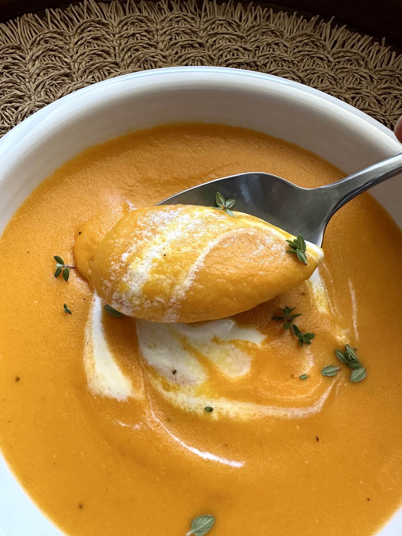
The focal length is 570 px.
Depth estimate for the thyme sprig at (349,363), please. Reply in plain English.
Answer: 16.5 cm.
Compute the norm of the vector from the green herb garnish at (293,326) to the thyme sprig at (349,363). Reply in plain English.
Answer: Roughly 1.9 cm.
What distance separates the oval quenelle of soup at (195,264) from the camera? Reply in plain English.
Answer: Roughly 15.0 cm from the viewpoint.
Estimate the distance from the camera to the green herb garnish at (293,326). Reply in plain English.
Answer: It's 16.5 cm away.
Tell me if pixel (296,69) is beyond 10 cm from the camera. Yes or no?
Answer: yes
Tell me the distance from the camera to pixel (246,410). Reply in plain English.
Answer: I'd estimate 16.3 cm.
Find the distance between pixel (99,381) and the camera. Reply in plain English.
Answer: It's 16.3 cm away.
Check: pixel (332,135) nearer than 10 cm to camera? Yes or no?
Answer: no
